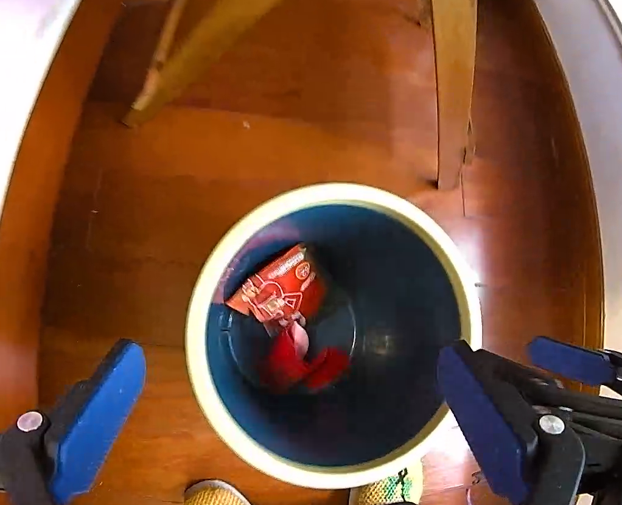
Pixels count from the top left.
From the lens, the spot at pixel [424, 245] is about 30 centimeters away.
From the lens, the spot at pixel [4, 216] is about 22 centimeters away.
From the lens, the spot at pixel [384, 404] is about 38 centimeters away.
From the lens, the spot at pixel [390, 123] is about 61 centimeters away.
